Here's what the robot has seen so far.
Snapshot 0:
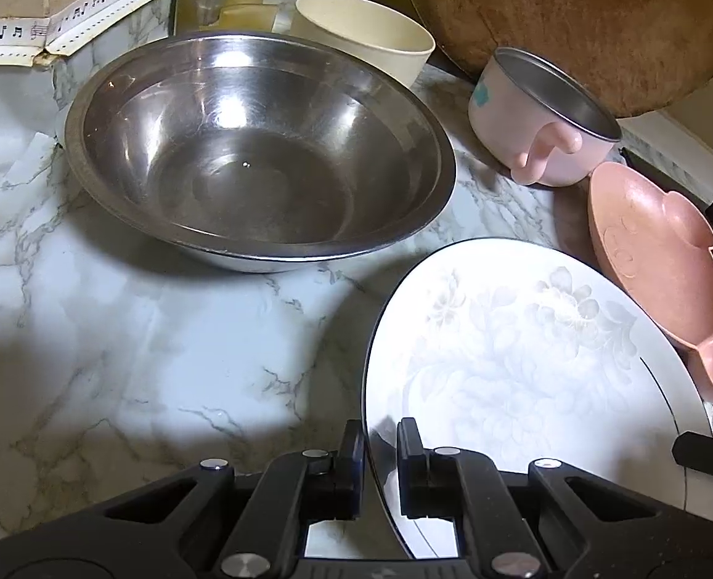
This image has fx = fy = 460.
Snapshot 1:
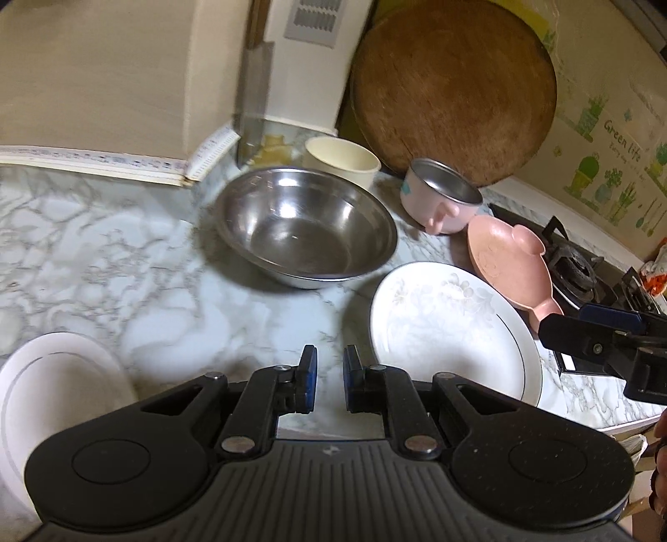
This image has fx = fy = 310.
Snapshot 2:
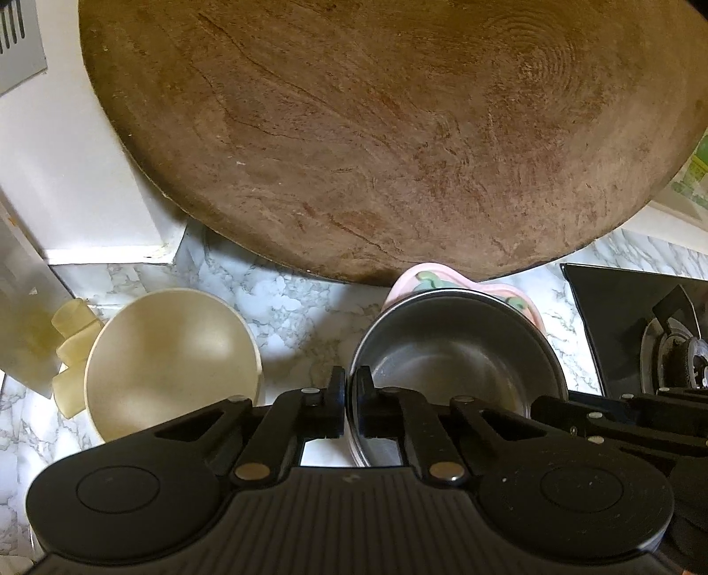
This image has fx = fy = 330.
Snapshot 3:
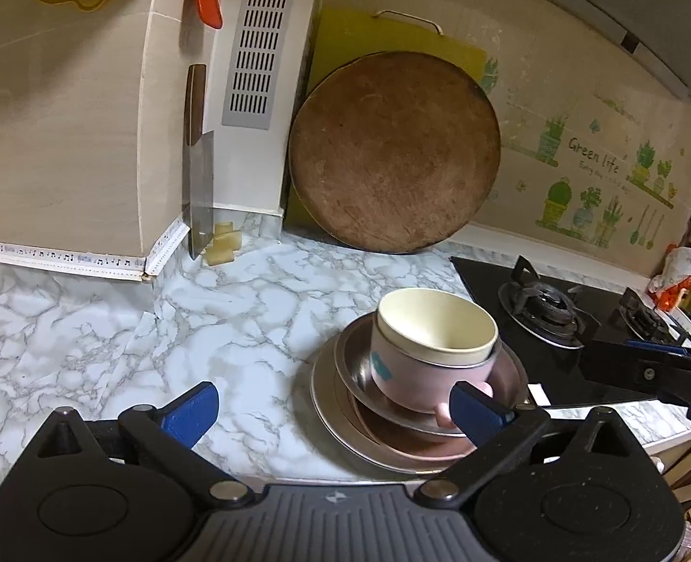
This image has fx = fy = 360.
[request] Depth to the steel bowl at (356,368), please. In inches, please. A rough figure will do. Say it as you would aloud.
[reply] Thirteen inches.
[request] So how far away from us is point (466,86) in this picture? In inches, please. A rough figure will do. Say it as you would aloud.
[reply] Twenty inches.
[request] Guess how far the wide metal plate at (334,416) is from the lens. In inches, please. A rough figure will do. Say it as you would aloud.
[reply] Twelve inches.
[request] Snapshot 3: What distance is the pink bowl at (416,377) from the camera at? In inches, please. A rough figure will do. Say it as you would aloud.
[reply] Eleven inches.
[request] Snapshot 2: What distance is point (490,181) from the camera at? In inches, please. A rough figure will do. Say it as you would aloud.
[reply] Seven inches.
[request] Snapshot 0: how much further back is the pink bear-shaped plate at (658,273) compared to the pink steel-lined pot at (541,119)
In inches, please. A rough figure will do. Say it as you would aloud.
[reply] Two inches.
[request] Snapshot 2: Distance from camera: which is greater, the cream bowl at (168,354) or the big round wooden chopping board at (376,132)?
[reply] The cream bowl.
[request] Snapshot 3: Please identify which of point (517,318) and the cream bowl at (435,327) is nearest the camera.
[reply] The cream bowl at (435,327).
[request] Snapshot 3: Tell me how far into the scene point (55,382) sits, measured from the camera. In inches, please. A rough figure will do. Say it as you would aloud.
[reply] Eleven inches.
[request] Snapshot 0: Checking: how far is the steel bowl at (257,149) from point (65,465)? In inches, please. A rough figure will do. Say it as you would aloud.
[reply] Eight inches.
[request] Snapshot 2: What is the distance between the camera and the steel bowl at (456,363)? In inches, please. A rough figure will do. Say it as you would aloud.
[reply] Eight inches.
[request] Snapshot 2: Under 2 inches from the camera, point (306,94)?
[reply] Nope.
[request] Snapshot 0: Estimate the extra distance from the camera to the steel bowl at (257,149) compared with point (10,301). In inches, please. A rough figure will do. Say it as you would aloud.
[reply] Four inches.
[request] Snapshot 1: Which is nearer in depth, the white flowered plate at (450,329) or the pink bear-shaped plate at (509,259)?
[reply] The white flowered plate.
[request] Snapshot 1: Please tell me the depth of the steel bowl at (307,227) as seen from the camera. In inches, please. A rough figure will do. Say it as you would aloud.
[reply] Fifteen inches.
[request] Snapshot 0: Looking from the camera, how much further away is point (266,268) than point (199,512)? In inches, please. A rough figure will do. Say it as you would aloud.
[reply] Five inches.
